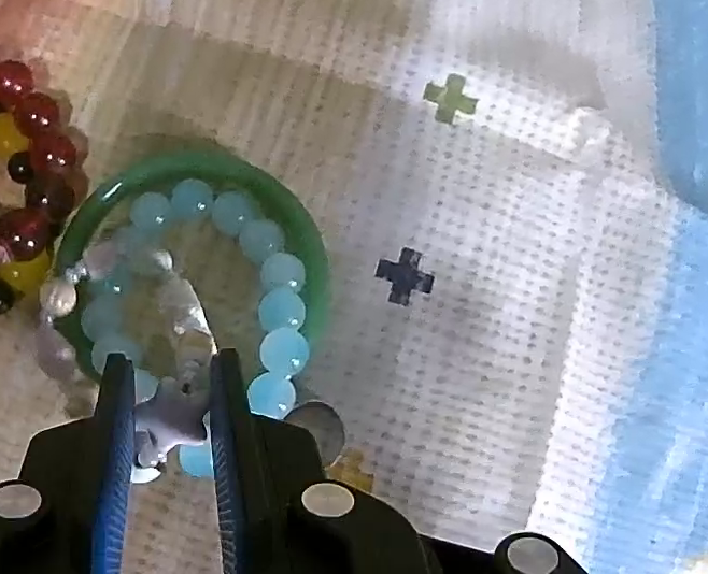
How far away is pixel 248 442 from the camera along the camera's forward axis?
0.096 meters

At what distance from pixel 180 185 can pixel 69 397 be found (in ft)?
0.210

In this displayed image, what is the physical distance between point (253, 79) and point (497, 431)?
0.401 ft

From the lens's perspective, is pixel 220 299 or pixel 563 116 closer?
pixel 220 299

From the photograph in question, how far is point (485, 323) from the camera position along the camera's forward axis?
0.185 m

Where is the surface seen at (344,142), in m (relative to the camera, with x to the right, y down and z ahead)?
(-0.002, -0.041, 0.187)

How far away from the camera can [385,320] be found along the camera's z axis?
18.0 cm

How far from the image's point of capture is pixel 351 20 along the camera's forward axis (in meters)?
0.195

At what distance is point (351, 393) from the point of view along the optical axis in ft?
0.567

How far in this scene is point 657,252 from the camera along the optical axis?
201mm

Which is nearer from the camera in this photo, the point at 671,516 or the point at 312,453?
the point at 312,453

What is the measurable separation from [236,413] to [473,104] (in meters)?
0.133

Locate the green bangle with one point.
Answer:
[185, 168]

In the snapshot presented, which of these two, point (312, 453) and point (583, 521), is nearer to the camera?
point (312, 453)

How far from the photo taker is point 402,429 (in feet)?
0.570

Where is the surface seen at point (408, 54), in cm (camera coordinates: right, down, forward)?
(1.9, -7.1, 19.6)

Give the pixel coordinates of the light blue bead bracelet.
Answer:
(271, 302)

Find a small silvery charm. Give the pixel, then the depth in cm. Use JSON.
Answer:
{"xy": [174, 426], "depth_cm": 11.8}

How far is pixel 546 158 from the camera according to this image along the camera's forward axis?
0.652 ft
